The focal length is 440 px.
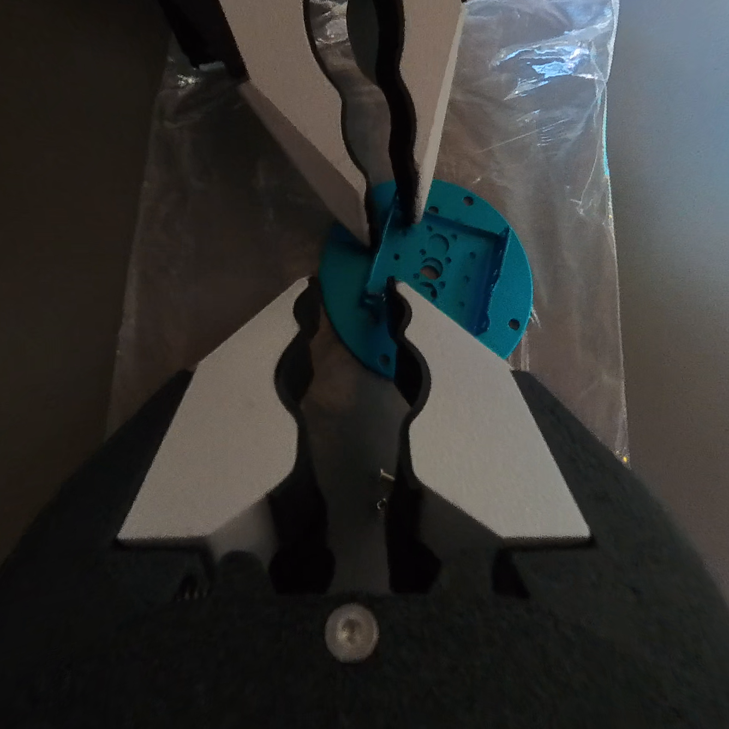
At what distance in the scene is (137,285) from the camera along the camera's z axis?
0.473 ft

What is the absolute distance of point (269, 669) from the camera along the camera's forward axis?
0.049 meters

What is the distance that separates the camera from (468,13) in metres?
0.176

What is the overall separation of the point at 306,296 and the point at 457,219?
7.6cm

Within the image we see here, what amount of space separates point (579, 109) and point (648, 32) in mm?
64

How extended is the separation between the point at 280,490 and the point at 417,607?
2.7 centimetres

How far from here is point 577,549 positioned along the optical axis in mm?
65

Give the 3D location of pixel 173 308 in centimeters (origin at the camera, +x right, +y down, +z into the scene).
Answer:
(-6.4, -1.9, 14.5)

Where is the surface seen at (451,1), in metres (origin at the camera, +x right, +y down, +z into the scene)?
(0.024, -0.100, 0.114)

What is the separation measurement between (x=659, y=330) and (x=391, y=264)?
0.109 metres

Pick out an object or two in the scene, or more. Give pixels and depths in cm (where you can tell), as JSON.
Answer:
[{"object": "blue U-shaped bracket", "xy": [445, 262], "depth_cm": 16.1}, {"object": "round blue plate", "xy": [505, 311], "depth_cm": 16.2}, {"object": "clear plastic bag", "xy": [544, 44]}]

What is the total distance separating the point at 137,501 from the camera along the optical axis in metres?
0.070

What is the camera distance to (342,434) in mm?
148

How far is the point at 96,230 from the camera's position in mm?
144

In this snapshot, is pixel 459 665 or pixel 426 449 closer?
pixel 459 665

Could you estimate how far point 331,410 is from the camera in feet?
0.488

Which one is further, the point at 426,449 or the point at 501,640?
the point at 426,449
